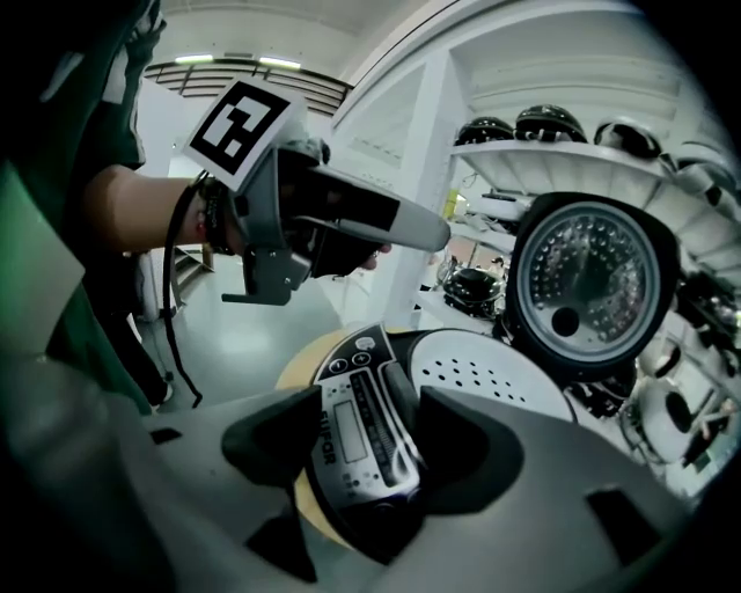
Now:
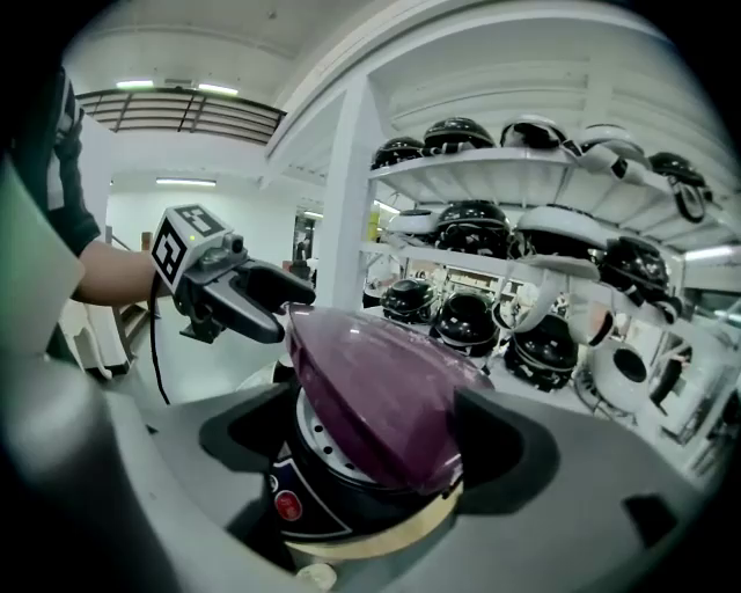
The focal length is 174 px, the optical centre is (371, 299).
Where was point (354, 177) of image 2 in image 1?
[435, 152]
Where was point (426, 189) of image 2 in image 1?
[509, 175]
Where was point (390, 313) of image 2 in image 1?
[453, 300]
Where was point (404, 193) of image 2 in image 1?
[483, 177]
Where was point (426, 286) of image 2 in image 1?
[493, 280]
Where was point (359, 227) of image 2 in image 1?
[435, 204]
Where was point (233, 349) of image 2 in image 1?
[280, 310]
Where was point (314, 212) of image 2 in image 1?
hidden
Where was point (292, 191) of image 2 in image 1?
[354, 166]
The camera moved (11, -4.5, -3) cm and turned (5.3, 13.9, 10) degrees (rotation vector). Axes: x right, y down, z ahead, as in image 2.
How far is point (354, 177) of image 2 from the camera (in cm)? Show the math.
Same point in image 1: (435, 152)
Lens distortion: too large to triangulate
Depth: about 87.9 cm
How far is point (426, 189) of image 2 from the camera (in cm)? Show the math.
Same point in image 1: (509, 175)
Lens distortion: too large to triangulate
Depth: about 96.6 cm
